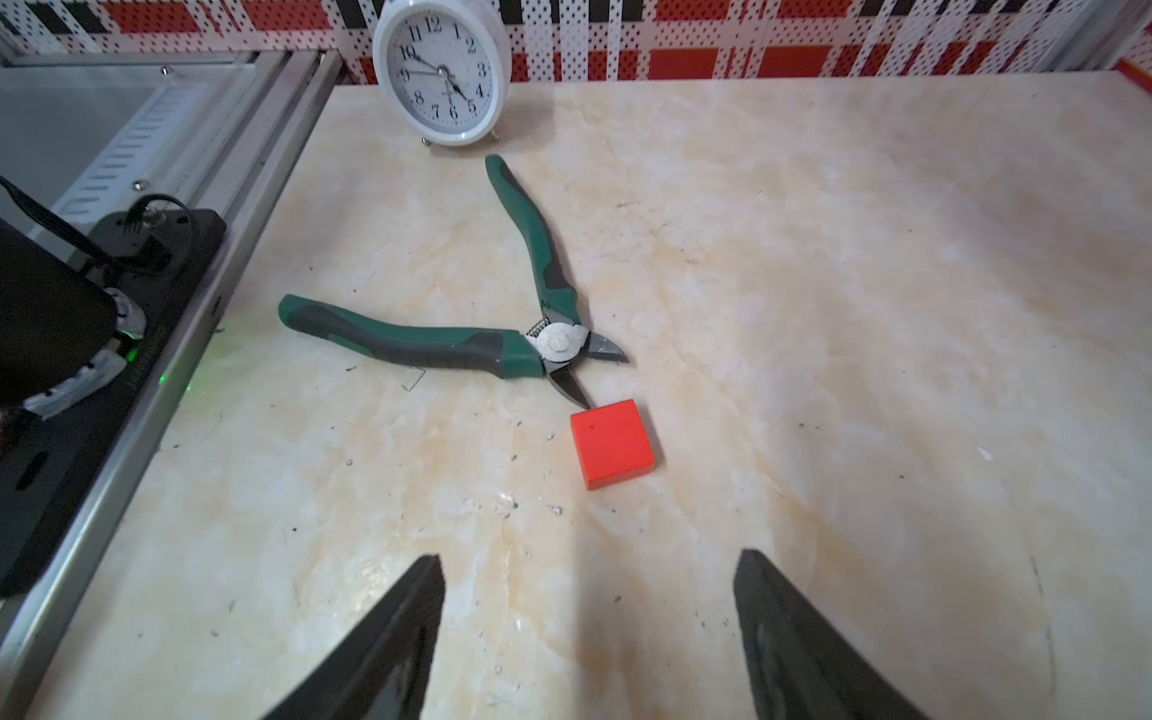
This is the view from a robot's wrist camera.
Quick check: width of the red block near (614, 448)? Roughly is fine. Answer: about 3 cm
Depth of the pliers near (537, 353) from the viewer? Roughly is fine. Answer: about 20 cm
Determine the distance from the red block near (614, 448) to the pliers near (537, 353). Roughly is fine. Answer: about 6 cm
